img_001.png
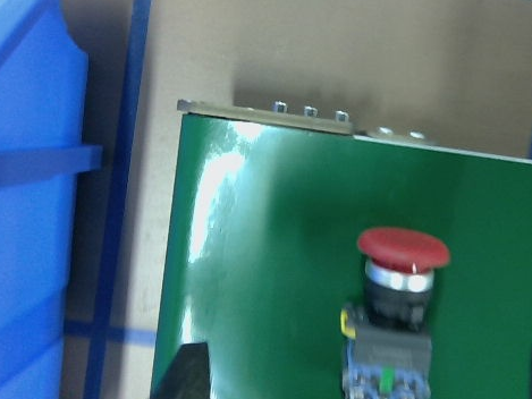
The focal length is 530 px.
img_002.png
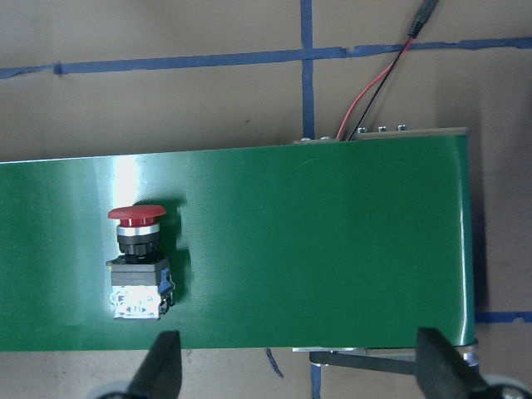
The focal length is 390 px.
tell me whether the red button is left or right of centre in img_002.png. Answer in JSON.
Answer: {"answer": "left"}
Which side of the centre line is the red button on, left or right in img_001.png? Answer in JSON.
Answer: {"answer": "right"}
